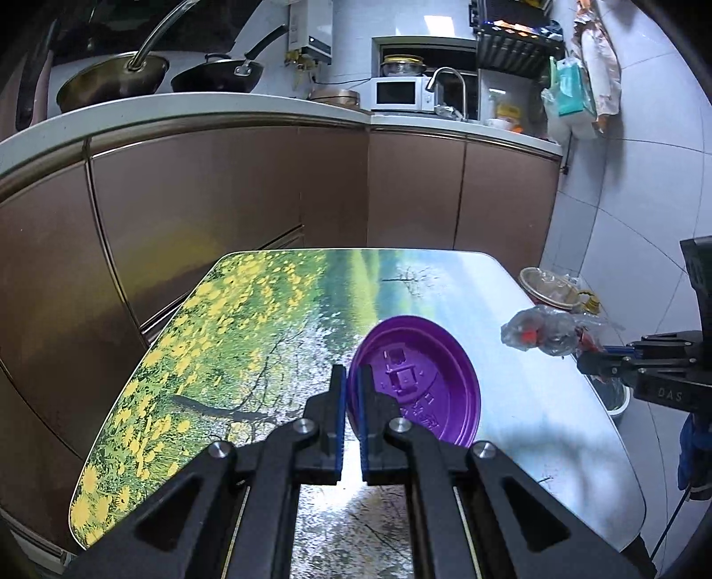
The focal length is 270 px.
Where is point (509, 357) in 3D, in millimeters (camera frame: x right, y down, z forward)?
(195, 71, 295)

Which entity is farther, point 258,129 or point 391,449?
point 258,129

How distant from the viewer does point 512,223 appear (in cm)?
107.7

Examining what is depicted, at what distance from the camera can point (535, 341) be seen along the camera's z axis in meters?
0.16

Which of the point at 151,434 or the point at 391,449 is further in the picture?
the point at 151,434

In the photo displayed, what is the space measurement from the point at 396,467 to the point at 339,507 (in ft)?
0.51

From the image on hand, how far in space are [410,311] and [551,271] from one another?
98.7 centimetres

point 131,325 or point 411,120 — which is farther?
point 411,120

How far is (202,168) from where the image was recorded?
1.386 feet

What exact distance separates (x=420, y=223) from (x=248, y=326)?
1108mm

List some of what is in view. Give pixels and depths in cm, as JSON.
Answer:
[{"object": "bag", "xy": [540, 334], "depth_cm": 15.7}, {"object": "purple plastic cup lid", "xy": [423, 382], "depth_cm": 13.2}]

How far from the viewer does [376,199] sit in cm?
129.1

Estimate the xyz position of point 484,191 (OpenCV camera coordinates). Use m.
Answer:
(0.593, -0.488, 1.061)

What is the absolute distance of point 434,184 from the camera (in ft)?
3.75

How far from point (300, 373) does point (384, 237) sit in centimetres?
119.0

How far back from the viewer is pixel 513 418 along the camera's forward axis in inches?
8.74

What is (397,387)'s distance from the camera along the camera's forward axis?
5.10 inches

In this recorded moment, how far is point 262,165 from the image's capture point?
0.58 meters
